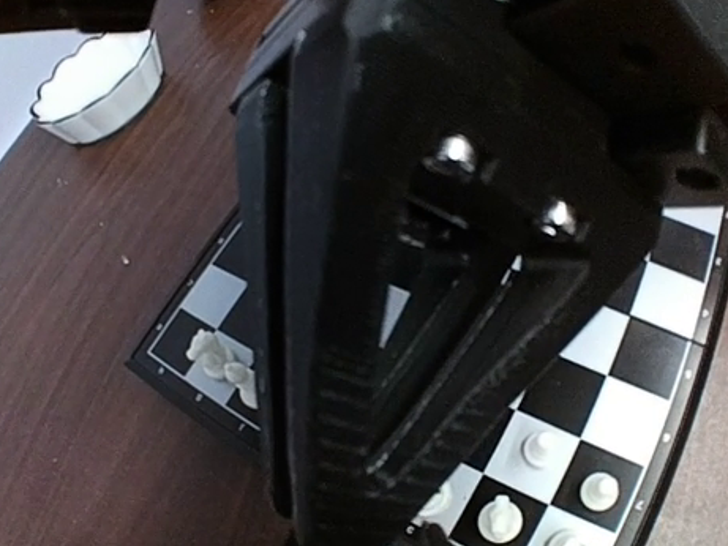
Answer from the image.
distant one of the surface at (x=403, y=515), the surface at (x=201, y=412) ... the surface at (x=201, y=412)
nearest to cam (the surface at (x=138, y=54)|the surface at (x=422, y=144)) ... the surface at (x=422, y=144)
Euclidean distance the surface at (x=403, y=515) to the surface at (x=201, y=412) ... 20 centimetres
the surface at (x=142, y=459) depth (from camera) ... 27 centimetres
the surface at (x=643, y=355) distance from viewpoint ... 22 centimetres
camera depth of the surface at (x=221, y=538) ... 24 centimetres
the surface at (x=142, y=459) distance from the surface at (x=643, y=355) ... 27 centimetres
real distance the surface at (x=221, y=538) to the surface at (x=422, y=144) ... 24 centimetres
